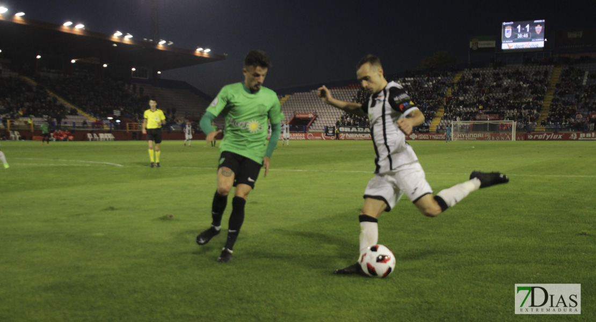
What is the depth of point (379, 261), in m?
4.207
